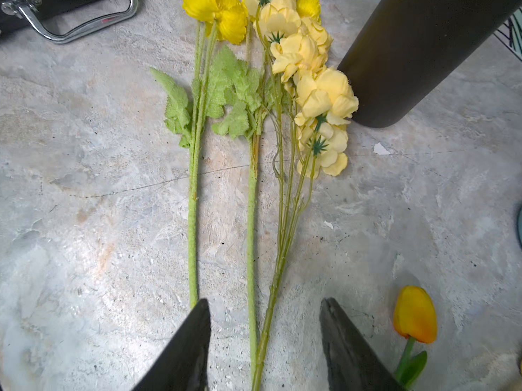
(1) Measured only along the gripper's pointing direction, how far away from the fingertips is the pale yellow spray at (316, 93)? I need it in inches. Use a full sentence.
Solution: Looking down the gripper's axis, the fingertips are behind the pale yellow spray at (316, 93) by 6.8 in.
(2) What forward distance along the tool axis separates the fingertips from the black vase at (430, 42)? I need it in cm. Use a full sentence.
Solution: Only counting the approach direction, the black vase at (430, 42) is forward of the fingertip plane by 15.7 cm.
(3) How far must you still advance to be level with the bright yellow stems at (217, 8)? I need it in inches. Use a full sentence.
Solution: Along where the gripper points, the separation between its tips and the bright yellow stems at (217, 8) is 10.2 in.
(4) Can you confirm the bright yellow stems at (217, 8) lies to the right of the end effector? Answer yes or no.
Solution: No.
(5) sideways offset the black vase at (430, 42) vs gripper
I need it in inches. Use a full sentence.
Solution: For the fingers to line up with the black vase at (430, 42), the hand should shift 5.3 in to the right.
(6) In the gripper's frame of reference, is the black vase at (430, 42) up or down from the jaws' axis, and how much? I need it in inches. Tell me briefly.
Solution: Go 3.7 in up.
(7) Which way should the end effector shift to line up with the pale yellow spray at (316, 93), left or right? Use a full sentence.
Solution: With the gripper as reference, the pale yellow spray at (316, 93) sits to the right.
